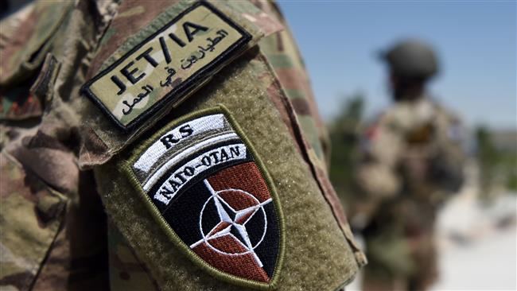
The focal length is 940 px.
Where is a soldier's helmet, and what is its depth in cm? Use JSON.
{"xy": [411, 60], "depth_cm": 420.8}
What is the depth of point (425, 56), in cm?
424.1
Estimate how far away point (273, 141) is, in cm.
179.9
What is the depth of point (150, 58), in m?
1.810
